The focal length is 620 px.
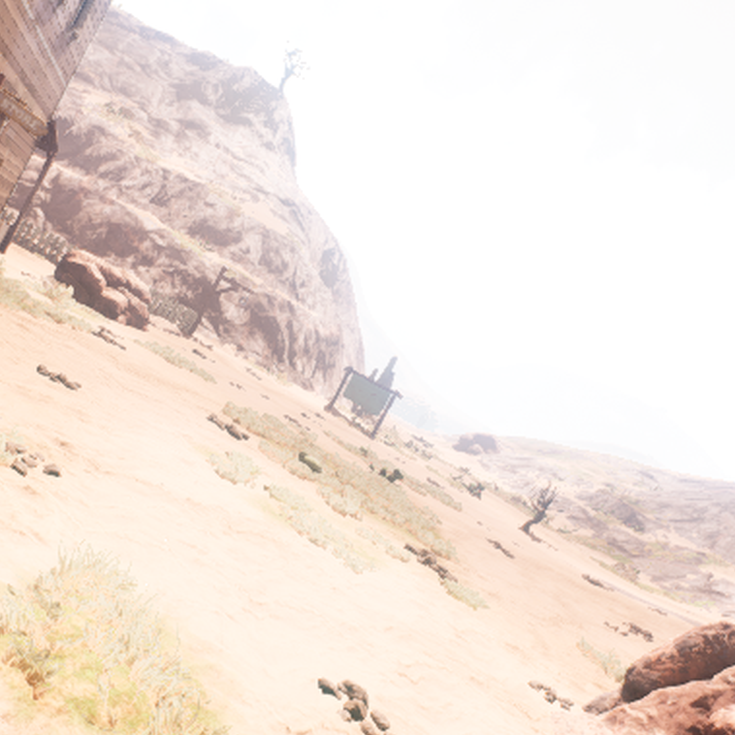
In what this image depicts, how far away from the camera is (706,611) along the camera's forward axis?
24.3 meters

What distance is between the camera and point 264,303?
96.0 feet

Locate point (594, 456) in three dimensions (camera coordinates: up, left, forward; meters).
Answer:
(-8.49, -20.91, 62.23)

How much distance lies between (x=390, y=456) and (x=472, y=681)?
55.0 feet

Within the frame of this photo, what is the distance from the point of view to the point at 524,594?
37.2 feet

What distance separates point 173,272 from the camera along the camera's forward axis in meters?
26.3

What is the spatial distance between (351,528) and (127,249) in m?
21.0

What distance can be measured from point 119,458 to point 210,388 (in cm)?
798

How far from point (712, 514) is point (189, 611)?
40.2 metres

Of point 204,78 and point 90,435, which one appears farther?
point 204,78

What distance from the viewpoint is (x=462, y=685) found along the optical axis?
216 inches

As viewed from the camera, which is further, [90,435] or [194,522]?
[90,435]

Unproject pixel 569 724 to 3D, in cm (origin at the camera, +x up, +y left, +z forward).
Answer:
(-320, -175, 582)

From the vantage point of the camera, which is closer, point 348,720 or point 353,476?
point 348,720

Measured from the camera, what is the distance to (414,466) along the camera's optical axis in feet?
78.0

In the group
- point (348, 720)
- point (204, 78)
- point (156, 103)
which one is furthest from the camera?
point (204, 78)

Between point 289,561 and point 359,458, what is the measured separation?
10.8 meters

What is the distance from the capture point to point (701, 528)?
36795 mm

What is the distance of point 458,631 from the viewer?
6950 mm

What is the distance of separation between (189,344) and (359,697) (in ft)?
61.2

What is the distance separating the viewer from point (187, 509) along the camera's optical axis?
5.72m

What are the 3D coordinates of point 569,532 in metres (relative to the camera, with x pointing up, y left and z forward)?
(-8.21, -9.72, 32.43)

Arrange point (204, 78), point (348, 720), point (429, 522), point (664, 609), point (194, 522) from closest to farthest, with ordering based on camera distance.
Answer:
point (348, 720) → point (194, 522) → point (429, 522) → point (664, 609) → point (204, 78)
